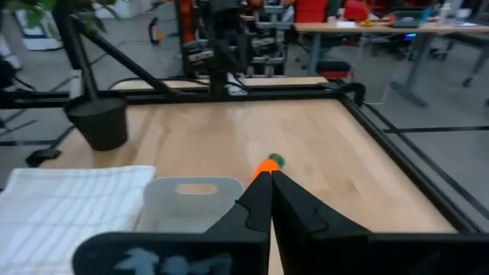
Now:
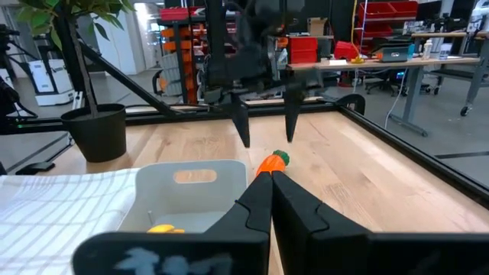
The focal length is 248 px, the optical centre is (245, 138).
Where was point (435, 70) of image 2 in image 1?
[447, 34]
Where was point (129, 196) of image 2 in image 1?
[136, 200]
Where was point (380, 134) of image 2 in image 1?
[374, 133]
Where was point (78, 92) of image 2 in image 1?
[76, 71]
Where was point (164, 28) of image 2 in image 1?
out of view
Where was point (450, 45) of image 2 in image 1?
[467, 11]
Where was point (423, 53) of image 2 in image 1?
[439, 17]
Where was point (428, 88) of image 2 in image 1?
[437, 53]
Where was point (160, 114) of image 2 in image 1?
[160, 94]
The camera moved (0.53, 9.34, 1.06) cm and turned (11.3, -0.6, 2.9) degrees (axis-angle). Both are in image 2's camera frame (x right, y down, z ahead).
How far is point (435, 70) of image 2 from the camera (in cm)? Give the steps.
Match in image 1: (447, 34)
Lens distortion: small
Without the rotation = (447, 34) rotated by (-11.3, 0.6, -2.9) degrees = (434, 78)
Parallax in y = 78 − 70 = 8 px, too small to triangulate
Depth by eye ≈ 308.2 cm
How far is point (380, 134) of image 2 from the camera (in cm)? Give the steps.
Match in image 1: (374, 133)
Lens distortion: small
Without the rotation = (374, 133) rotated by (-11.3, 0.6, -2.9) degrees = (380, 176)
Parallax in y = 176 − 134 = 42 px
Pixels from centre = 176 − 138 = 38 px
Depth = (focal length × move down − pixels from centre × move ahead) / parallax = (248 × 9.34 − 38 × 1.06) / 42 = (2316.32 − 40.28) / 42 = 2276.04 / 42 = 54.2 cm
